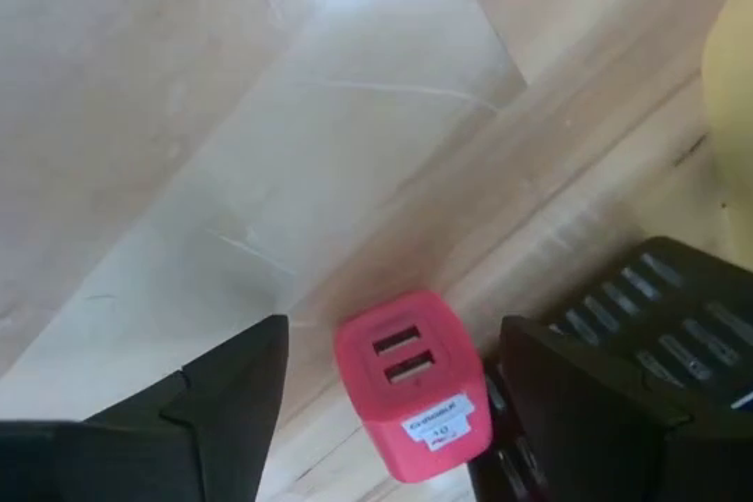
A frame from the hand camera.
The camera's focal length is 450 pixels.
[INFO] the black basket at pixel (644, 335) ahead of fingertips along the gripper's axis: 1.1 centimetres
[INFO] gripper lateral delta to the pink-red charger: 0.3 centimetres right
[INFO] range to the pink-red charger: 11.0 centimetres
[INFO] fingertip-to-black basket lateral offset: 6.9 centimetres right
